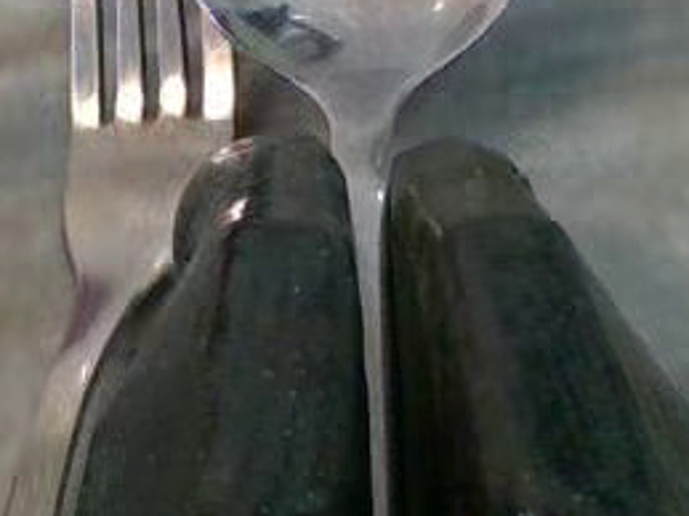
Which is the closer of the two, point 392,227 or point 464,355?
point 464,355

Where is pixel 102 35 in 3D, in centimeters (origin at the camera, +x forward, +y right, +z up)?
(13.8, -3.2, 2.9)

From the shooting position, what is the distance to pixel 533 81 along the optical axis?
0.118 meters

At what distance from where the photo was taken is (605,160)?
0.364ft

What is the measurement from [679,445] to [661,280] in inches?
1.45

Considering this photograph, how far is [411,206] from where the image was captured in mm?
93

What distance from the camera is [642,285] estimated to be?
103 mm

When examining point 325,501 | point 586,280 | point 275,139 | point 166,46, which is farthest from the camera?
point 166,46

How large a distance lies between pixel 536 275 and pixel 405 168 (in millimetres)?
27

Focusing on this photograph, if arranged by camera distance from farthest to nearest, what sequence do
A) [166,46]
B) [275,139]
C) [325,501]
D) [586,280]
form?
[166,46] > [275,139] > [586,280] > [325,501]

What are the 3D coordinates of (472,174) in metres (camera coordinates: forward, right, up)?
(0.098, 0.011, 0.008)

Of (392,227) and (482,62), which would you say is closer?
(392,227)

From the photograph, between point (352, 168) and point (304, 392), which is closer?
point (304, 392)

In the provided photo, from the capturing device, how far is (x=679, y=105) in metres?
0.112

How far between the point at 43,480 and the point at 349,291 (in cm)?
4.7

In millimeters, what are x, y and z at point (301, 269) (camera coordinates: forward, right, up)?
(75, -3, -1)

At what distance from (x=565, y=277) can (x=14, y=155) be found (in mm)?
81

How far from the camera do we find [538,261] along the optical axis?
0.079 meters

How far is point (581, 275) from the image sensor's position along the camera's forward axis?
0.268ft

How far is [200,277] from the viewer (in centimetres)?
7.7

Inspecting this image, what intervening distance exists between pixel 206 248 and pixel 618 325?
0.099 feet

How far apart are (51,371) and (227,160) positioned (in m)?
0.032

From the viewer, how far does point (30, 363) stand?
0.383 ft
